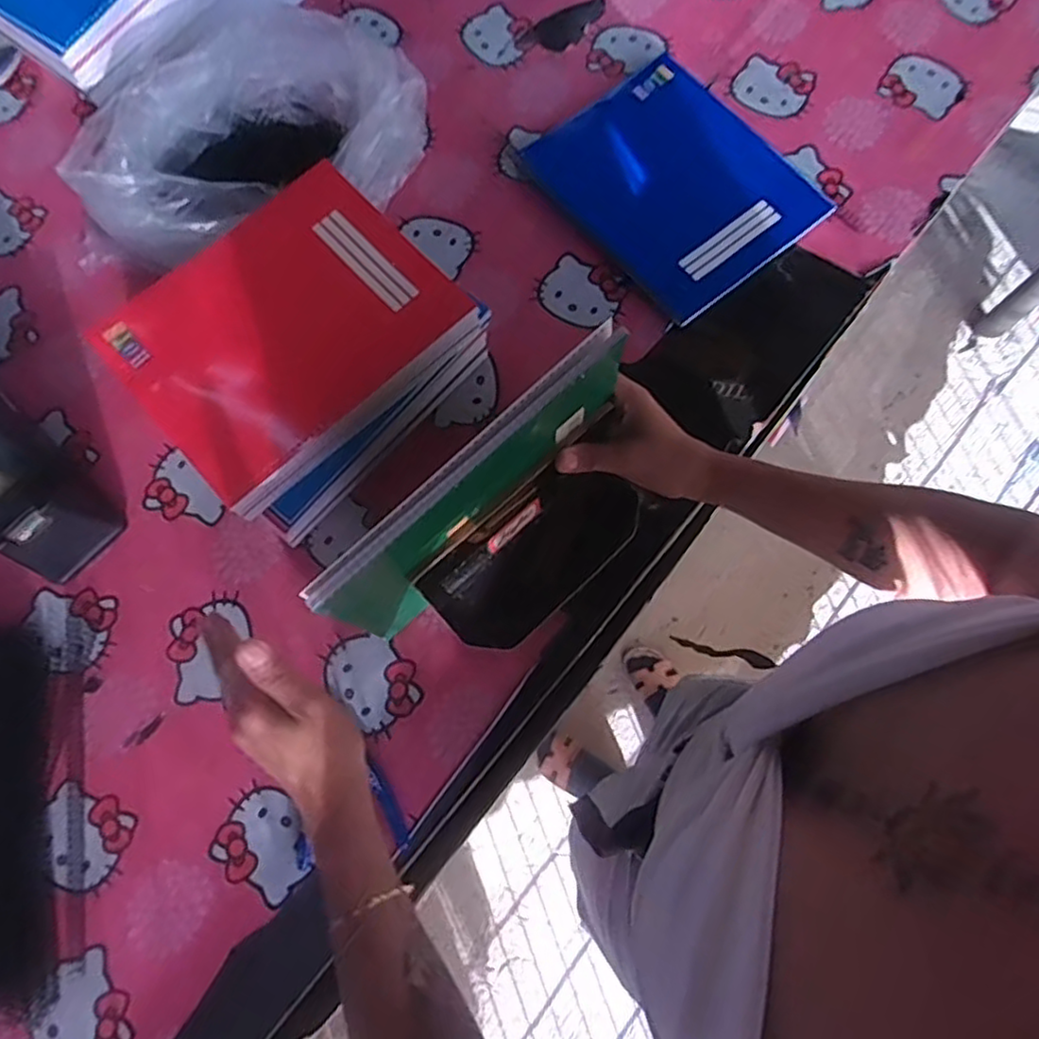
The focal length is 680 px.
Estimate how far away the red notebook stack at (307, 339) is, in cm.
58.5
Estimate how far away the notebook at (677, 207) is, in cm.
66.3
